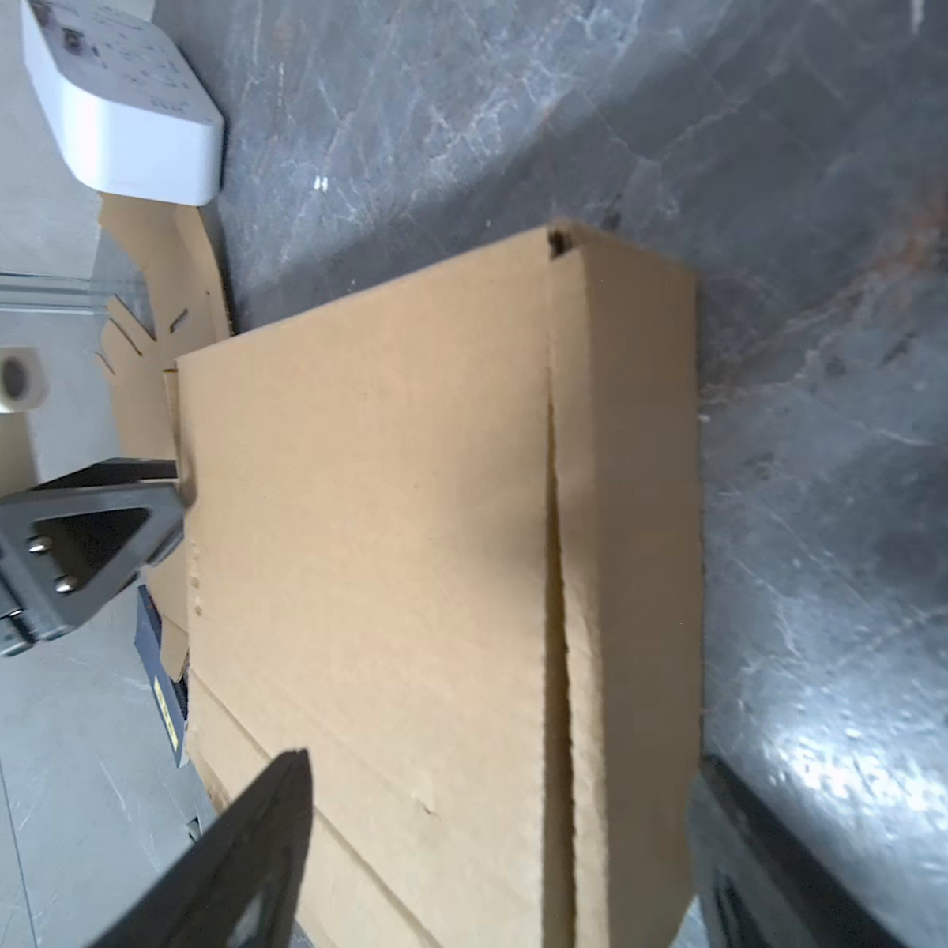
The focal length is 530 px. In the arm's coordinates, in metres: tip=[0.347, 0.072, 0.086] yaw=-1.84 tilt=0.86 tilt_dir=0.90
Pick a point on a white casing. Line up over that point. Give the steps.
White casing: at (129, 110)
Where the gripper would land: (582, 716)
Offset right in the image ≈ -0.280 m
Offset up in the image ≈ 0.194 m
Image right, in the arm's axes = (cos(yaw), sin(yaw)) = (cos(-1.84), sin(-1.84)) = (-0.266, -0.964)
Image up, in the arm's axes = (-sin(yaw), cos(yaw)) = (0.964, -0.266)
Move = offset right × image right + offset up × image up = -0.280 × (-0.266, -0.964) + 0.194 × (0.964, -0.266) = (0.261, 0.218) m
New position = tip + move = (0.347, 0.072) + (0.261, 0.218) = (0.608, 0.290) m
Distance to move = √(0.261² + 0.218²) = 0.340 m
Lined up before moving (within 0.02 m)? 0.340 ≥ 0.02, so no
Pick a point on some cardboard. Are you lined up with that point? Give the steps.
Cardboard: at (440, 442)
Where the gripper would land: (582, 716)
Offset right in the image ≈ -0.041 m
Offset up in the image ≈ 0.052 m
Image right, in the arm's axes = (cos(yaw), sin(yaw)) = (cos(-1.84), sin(-1.84)) = (-0.266, -0.964)
Image up, in the arm's axes = (-sin(yaw), cos(yaw)) = (0.964, -0.266)
Move = offset right × image right + offset up × image up = -0.041 × (-0.266, -0.964) + 0.052 × (0.964, -0.266) = (0.061, 0.026) m
New position = tip + move = (0.347, 0.072) + (0.061, 0.026) = (0.408, 0.098) m
Distance to move = √(0.061² + 0.026²) = 0.066 m
Lined up (within 0.02 m)? 0.066 ≥ 0.02, so no
